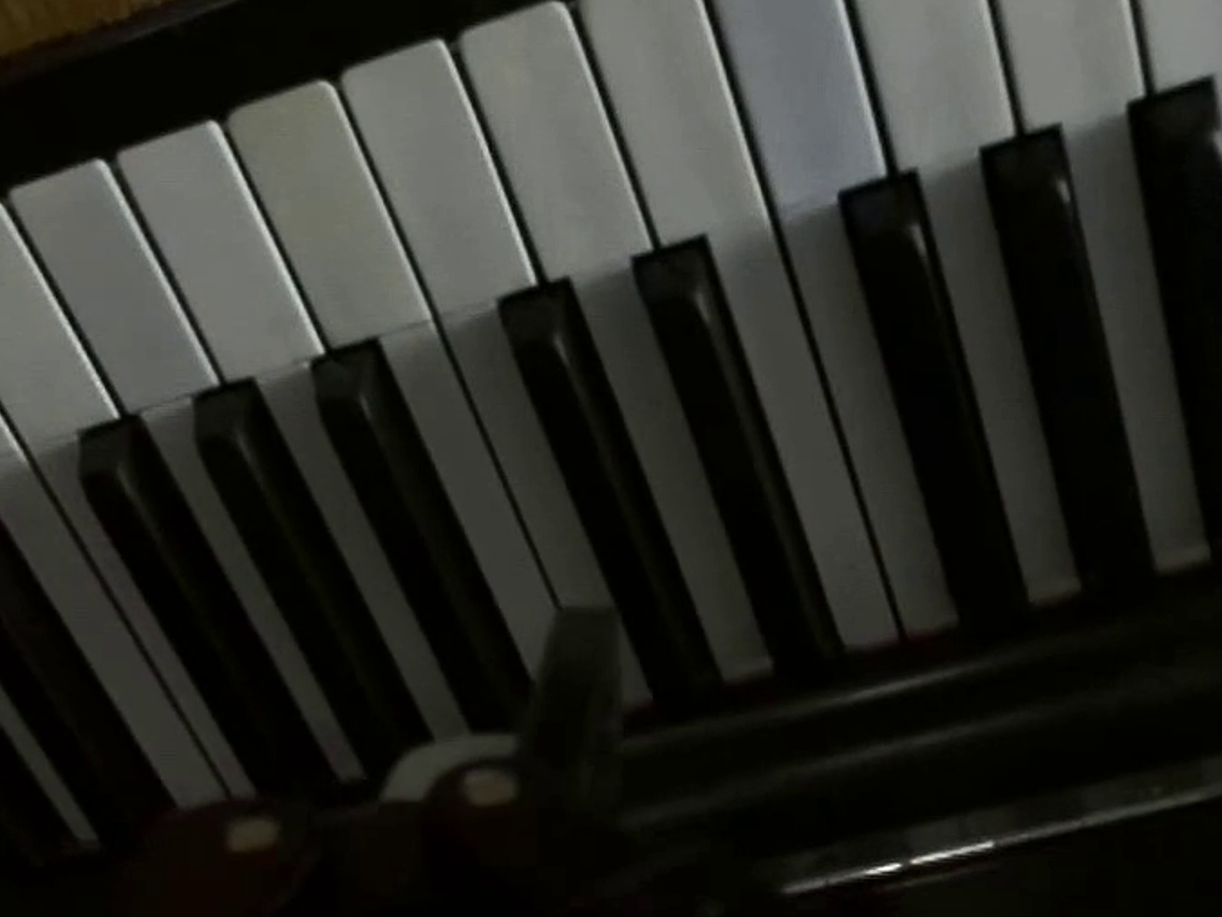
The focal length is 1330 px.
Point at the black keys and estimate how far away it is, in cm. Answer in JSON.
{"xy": [935, 398], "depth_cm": 25.8}
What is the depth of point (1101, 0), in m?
0.23
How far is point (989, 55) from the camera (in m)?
0.23
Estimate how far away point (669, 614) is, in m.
0.28
